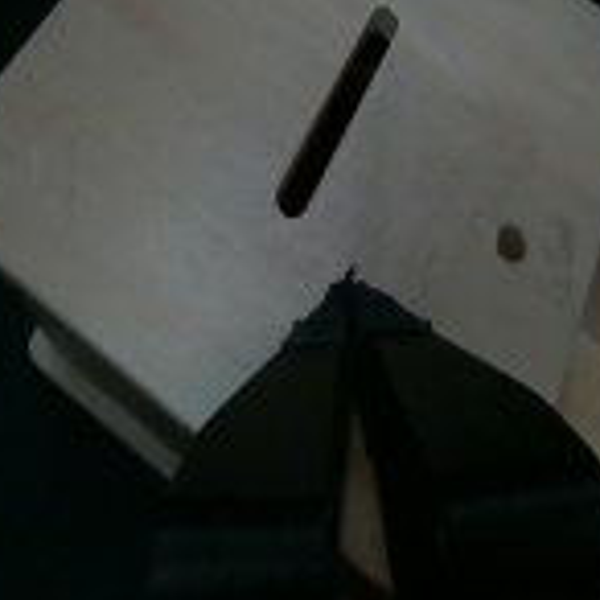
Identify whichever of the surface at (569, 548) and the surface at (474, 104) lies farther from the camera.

the surface at (474, 104)

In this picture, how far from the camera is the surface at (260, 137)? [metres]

0.139 metres

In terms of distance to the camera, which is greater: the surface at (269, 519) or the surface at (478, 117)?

the surface at (478, 117)

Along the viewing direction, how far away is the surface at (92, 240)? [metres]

0.131 metres

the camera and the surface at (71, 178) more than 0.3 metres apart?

no

